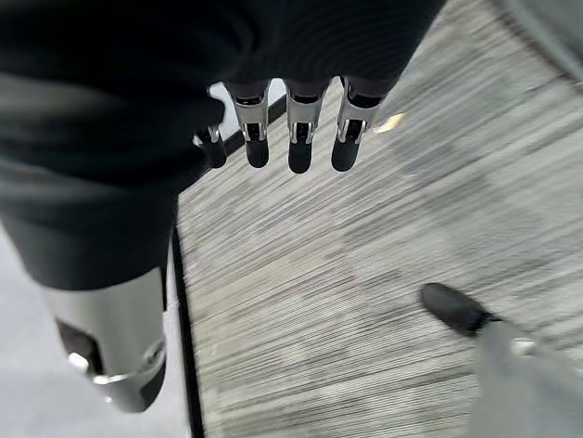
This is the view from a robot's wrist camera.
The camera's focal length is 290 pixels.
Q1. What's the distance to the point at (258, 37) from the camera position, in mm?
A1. It's about 64 mm away.

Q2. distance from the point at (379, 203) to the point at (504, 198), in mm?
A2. Straight line: 226 mm.

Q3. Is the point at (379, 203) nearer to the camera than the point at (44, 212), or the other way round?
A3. The point at (44, 212), I think.

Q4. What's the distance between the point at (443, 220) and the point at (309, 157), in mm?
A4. About 504 mm apart.

